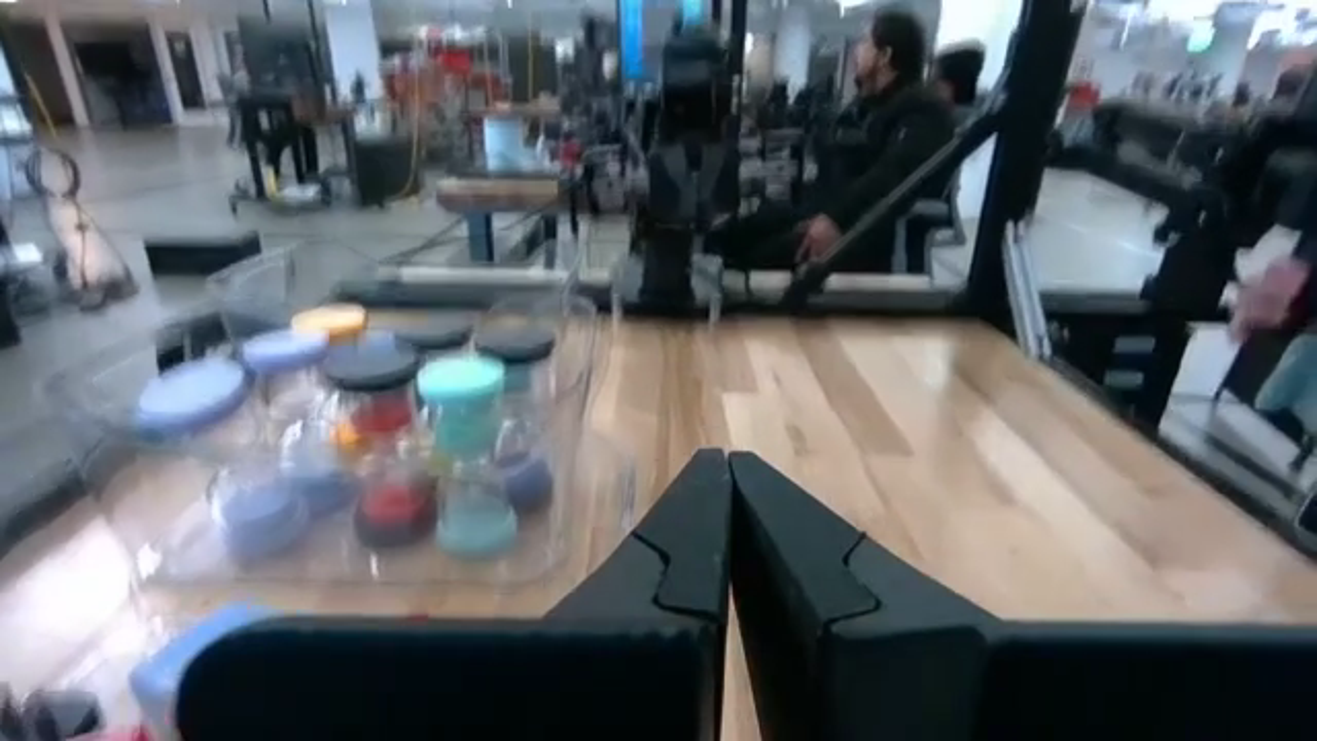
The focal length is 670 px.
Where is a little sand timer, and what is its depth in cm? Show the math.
Position in the image: (459, 381)
Edges: (459, 357), (476, 558)
Size in the image = √((476 - 459)² + (558 - 357)²) = 202 px
True size ≈ 10.1 cm
Distance from the camera = focal length · true size / size in the image = 670 · 10.1 / 202 = 33.5 cm
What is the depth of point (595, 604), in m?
0.061
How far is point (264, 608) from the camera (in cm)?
29.0
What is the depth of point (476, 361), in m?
0.346
